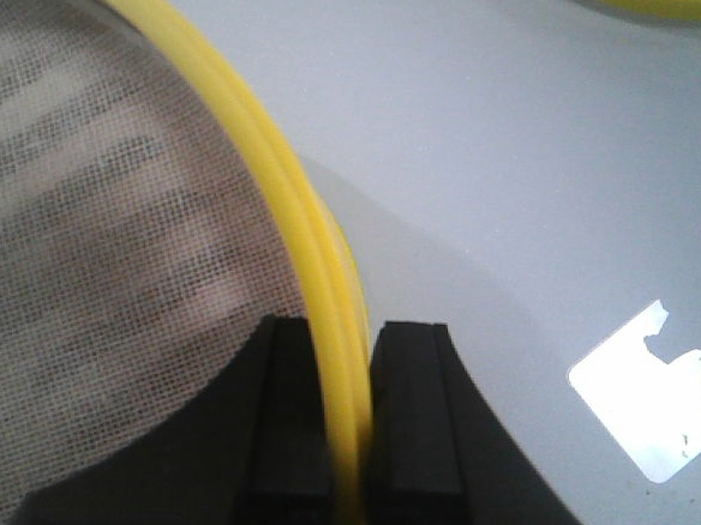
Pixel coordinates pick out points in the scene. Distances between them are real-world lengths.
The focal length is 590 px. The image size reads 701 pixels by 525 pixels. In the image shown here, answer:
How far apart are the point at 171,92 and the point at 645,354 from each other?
18.7 centimetres

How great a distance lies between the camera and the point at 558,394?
220 millimetres

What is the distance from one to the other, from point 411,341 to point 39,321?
101 mm

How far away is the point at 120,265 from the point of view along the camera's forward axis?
148 mm

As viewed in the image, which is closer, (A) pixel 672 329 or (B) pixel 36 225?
(B) pixel 36 225

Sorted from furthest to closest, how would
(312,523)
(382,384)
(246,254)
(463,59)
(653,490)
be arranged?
(463,59) > (653,490) > (246,254) > (382,384) > (312,523)

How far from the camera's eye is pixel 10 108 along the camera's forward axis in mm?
150

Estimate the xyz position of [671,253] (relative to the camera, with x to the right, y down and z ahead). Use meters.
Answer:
(0.121, -0.004, 0.223)

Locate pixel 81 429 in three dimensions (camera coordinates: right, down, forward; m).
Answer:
(-0.066, 0.041, 0.149)

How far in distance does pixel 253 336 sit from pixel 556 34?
0.197m

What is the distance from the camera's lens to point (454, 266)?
227 mm

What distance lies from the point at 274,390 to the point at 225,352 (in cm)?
5.5

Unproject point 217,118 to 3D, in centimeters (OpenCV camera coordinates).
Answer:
(-2.0, -2.2, 9.0)

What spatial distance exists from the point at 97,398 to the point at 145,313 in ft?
0.079

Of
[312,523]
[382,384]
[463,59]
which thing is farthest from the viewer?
[463,59]

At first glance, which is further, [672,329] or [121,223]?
[672,329]

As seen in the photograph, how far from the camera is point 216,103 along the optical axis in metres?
0.089

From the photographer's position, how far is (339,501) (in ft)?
0.282

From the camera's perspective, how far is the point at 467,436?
0.084 metres

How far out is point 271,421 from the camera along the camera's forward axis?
0.086m

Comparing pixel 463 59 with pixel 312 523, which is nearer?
pixel 312 523

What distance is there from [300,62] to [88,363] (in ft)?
0.485

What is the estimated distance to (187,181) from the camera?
0.472ft
